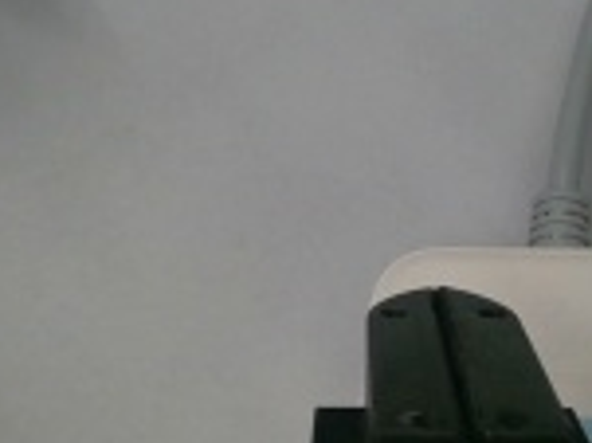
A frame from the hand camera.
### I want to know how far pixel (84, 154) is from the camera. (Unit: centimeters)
23.9 centimeters

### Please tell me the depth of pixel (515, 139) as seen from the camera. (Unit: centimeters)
20.4 centimeters

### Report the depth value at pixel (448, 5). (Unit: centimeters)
22.8 centimeters

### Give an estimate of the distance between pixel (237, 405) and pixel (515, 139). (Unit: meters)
0.091 meters

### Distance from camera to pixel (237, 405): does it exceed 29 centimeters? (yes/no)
no

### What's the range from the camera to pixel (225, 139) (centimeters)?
22.8 centimeters

